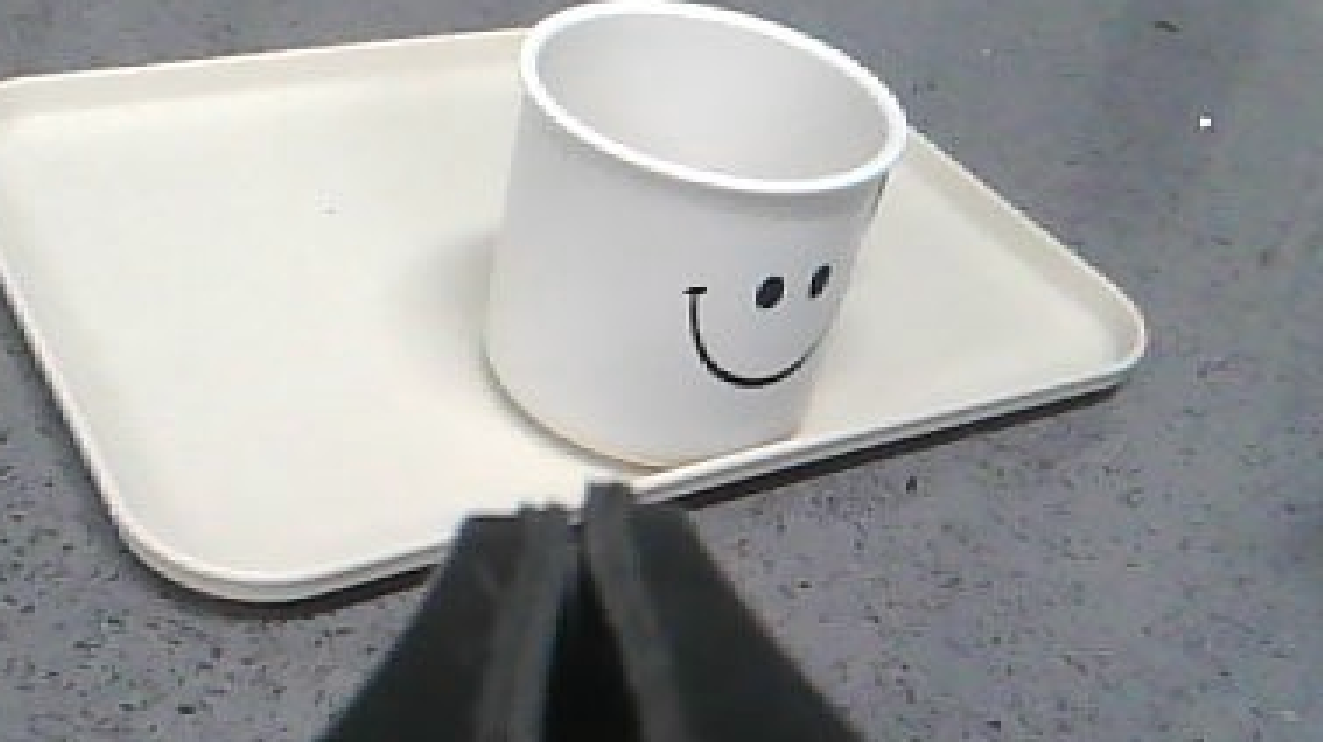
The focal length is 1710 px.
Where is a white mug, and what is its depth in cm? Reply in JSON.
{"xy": [687, 344], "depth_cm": 39.4}
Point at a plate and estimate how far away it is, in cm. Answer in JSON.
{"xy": [236, 246], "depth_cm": 47.5}
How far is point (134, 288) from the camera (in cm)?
45.0
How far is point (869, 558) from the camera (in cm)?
41.3
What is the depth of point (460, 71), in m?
0.584
